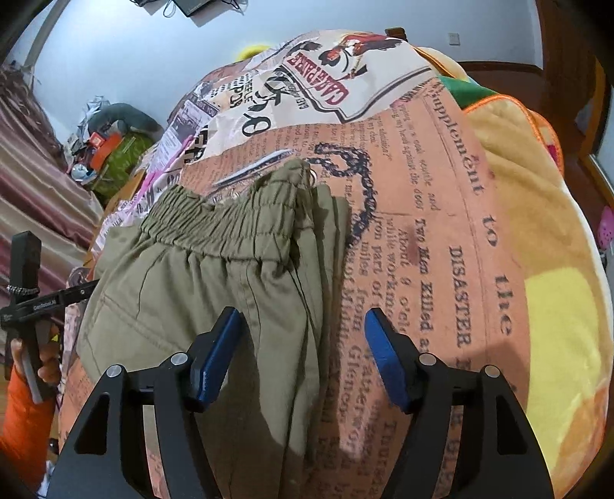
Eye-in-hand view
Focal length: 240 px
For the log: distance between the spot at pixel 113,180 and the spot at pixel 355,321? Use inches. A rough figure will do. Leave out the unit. 72
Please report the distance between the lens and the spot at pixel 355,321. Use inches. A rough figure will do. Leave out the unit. 5
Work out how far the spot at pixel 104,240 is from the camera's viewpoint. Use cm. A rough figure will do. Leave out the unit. 43
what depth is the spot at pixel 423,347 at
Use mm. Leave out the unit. 107
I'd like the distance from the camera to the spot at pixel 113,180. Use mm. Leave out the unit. 1220
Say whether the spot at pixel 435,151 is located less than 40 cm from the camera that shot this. Yes
